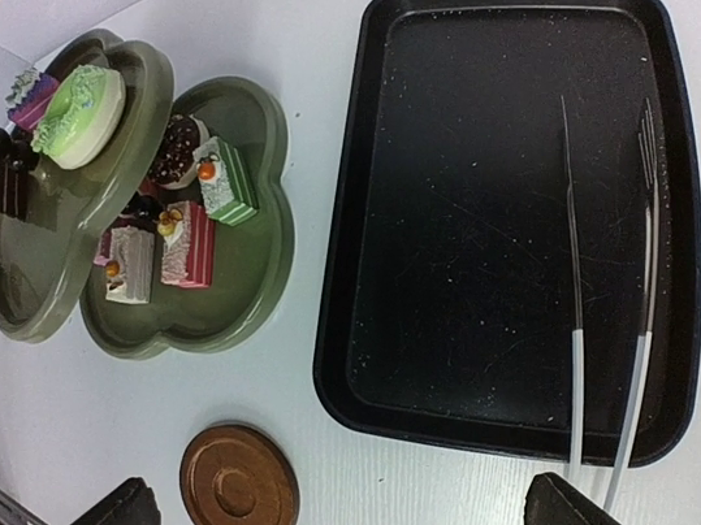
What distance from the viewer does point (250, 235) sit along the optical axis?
348 mm

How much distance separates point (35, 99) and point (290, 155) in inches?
8.29

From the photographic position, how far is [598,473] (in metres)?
0.228

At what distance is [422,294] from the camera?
29.3cm

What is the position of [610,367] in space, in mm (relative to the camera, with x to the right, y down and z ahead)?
(161, 63, 239)

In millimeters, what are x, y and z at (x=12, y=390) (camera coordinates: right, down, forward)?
(-453, 167, 463)

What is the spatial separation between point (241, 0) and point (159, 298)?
12.87 inches

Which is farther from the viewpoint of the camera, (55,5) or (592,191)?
(55,5)

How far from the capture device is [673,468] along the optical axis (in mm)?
210

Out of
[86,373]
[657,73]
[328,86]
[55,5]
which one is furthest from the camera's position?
[55,5]

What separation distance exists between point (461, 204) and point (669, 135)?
160mm

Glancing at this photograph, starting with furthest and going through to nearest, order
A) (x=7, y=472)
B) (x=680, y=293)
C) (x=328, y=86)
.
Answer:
(x=7, y=472) → (x=328, y=86) → (x=680, y=293)

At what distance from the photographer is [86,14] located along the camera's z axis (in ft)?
1.775

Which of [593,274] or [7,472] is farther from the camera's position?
[7,472]

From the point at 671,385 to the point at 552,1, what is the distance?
0.963ft

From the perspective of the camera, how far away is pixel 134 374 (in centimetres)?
37.6

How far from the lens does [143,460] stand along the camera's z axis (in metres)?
0.355

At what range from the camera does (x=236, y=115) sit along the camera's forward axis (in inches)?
14.86

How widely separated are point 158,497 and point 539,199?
399mm

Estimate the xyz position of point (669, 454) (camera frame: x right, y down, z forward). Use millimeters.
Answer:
(201, 118, 213)

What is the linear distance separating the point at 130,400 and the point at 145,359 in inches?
1.85

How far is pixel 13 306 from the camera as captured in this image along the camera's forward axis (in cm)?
25.1

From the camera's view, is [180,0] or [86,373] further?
[180,0]
